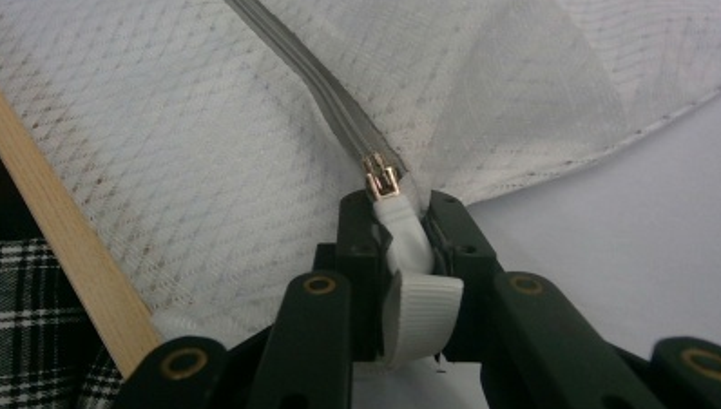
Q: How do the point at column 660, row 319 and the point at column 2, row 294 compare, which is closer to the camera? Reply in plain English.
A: Weighing the point at column 660, row 319 against the point at column 2, row 294 for camera distance, the nearer is the point at column 660, row 319.
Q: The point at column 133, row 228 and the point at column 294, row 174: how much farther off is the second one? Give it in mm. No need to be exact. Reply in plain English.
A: The camera's distance to the point at column 294, row 174 is greater than its distance to the point at column 133, row 228 by 21 millimeters.
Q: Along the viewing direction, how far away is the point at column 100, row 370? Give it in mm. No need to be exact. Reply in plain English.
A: From the viewpoint of this photo, the point at column 100, row 370 is 189 millimeters away.
